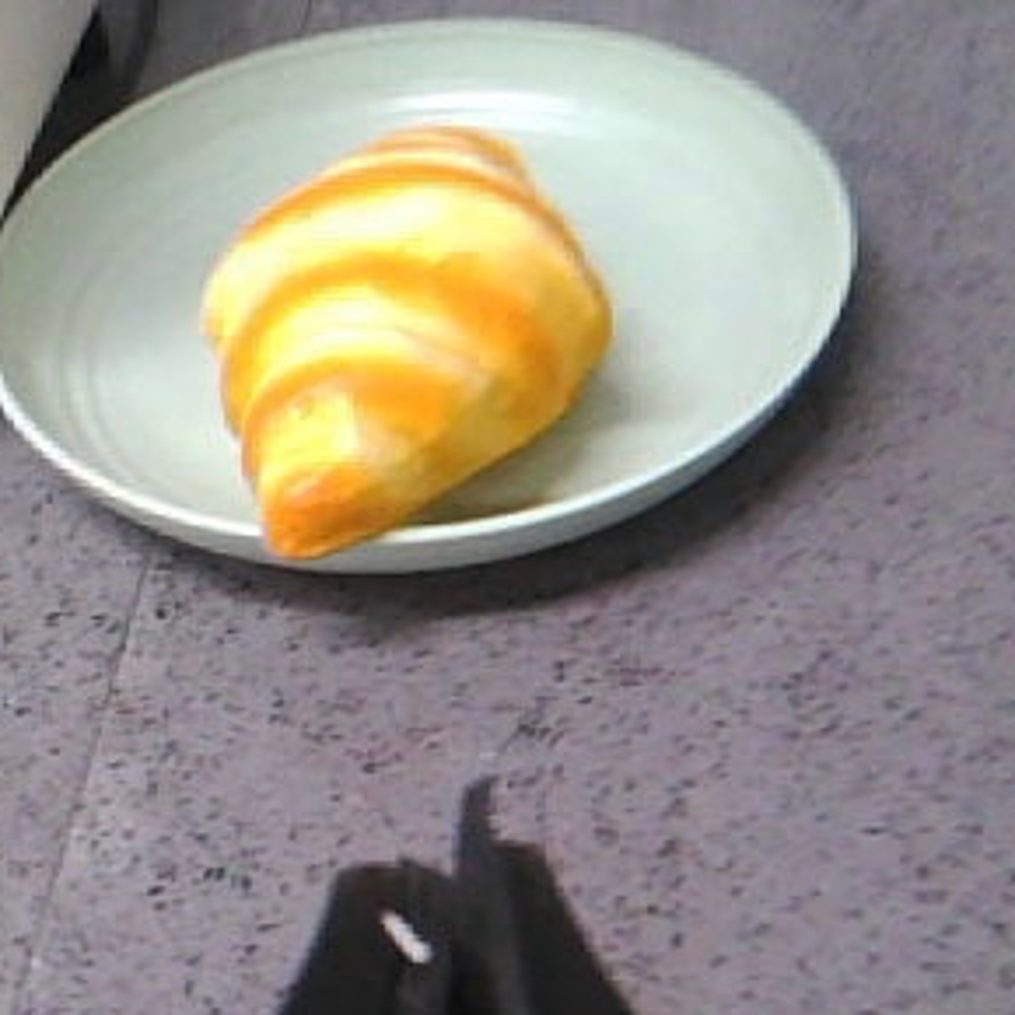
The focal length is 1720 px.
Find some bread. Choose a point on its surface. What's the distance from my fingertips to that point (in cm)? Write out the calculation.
Where the fingertips would meet: at (456, 992), depth ≈ 11.7 cm
Bread: at (411, 313), depth ≈ 31.9 cm
Forward = object depth - fingertip depth = 31.9 - 11.7 = 20.2 cm
Right of the fingertips ≈ -0.3 cm
Down from the fingertips ≈ -7.0 cm
Distance = √(forward² + right² + down²) = √(20.2² + (-0.3)² + (-7.0)²) = 21.4 cm
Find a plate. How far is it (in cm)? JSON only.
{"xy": [708, 208], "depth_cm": 41.1}
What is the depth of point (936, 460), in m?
0.357
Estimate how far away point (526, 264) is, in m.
0.330
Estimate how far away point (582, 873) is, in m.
0.295
